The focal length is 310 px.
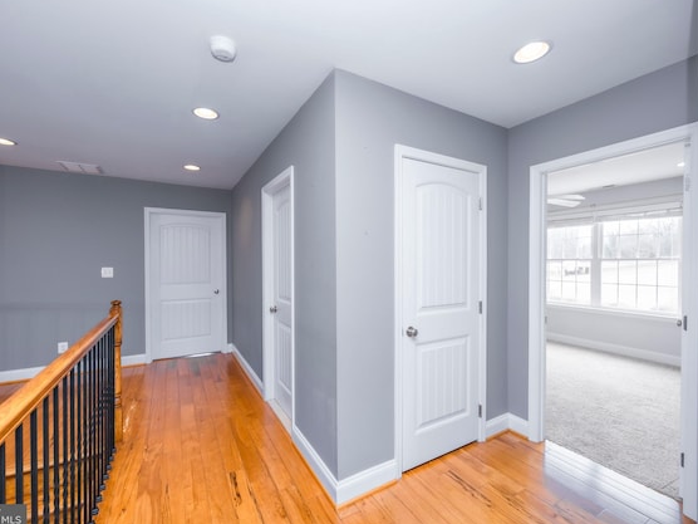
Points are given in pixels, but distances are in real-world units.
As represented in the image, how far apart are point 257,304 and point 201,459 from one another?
1481mm

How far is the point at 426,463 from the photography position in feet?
6.93

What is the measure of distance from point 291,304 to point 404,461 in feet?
4.30

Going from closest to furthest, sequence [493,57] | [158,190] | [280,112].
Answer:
[493,57] < [280,112] < [158,190]

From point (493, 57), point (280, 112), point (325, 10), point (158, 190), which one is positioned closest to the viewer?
point (325, 10)

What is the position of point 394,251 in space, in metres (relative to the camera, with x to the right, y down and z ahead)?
(0.29, -0.06, 1.96)

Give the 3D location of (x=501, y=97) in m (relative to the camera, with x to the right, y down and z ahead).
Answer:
(1.02, -1.11, 2.12)

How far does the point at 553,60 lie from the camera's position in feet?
5.77

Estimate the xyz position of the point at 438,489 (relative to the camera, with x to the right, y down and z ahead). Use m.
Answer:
(0.54, 1.37, 1.87)

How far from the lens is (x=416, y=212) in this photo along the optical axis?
6.74ft

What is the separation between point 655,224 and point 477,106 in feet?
13.5

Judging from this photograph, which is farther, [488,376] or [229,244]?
[229,244]

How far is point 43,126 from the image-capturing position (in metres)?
2.43

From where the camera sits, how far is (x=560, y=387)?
11.3 feet

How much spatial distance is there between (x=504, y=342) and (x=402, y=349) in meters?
1.10

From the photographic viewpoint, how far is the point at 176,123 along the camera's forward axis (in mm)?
2429

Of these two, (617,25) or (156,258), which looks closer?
(617,25)

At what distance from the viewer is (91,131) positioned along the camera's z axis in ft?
8.34

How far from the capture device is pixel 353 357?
1.81m

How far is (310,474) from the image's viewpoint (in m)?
1.98

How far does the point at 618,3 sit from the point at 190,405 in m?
3.98

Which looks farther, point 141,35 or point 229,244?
point 229,244

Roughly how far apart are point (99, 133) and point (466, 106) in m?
2.98
